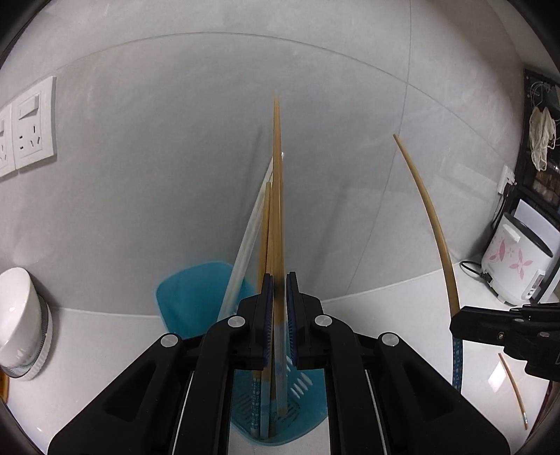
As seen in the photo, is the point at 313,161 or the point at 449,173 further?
the point at 449,173

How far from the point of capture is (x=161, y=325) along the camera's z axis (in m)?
0.242

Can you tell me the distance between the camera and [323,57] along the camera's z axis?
144 mm

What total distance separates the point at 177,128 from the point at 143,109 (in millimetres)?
37

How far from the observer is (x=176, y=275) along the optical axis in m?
0.168

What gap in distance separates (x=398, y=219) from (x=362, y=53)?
22.2cm

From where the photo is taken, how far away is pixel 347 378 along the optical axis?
1.91 inches

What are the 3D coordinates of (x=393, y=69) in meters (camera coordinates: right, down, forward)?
(0.123, -0.172, 0.158)

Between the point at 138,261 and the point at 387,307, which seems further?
the point at 387,307

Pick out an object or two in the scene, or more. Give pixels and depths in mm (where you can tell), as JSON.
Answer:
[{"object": "rice cooker", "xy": [515, 266]}, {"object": "tan chopstick", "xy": [277, 175]}, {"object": "blue perforated utensil holder", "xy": [189, 298], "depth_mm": 180}]

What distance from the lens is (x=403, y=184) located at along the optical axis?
24.3 cm

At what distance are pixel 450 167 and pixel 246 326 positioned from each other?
0.361m

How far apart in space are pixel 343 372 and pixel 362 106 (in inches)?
8.55

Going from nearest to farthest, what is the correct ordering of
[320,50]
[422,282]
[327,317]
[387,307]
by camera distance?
1. [327,317]
2. [320,50]
3. [387,307]
4. [422,282]

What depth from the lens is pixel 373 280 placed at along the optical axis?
333mm

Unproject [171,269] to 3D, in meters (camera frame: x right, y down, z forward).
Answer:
(-0.120, 0.044, 0.218)

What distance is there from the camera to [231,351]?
65 mm

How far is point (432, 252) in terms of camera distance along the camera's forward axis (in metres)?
0.356
